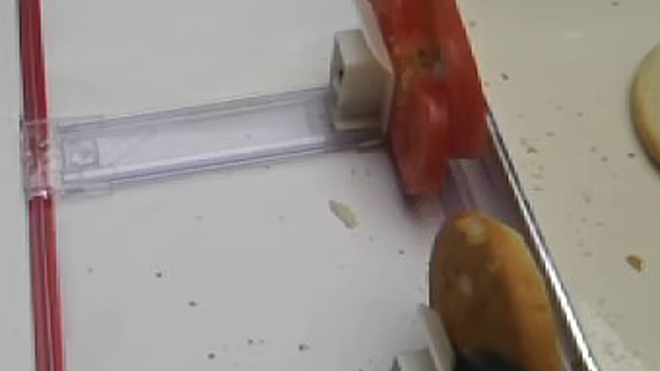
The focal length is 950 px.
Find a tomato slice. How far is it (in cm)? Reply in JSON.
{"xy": [418, 129], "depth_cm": 35.2}
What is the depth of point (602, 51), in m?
0.42
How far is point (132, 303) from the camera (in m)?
0.37
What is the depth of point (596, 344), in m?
0.34
